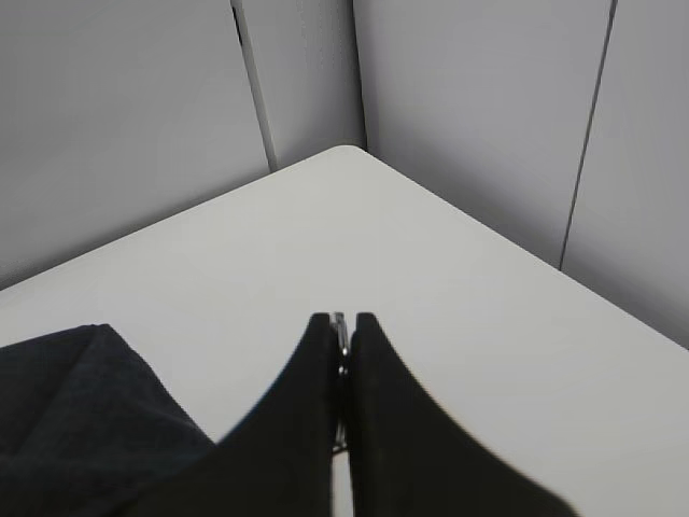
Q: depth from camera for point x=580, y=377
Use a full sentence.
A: The camera is separated from point x=580, y=377 by 16.0 in.
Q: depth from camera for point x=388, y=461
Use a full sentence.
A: The camera is separated from point x=388, y=461 by 2.6 in.
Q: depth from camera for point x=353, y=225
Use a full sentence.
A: The camera is separated from point x=353, y=225 by 23.3 in.
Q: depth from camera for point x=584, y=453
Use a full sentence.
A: The camera is separated from point x=584, y=453 by 14.2 in.
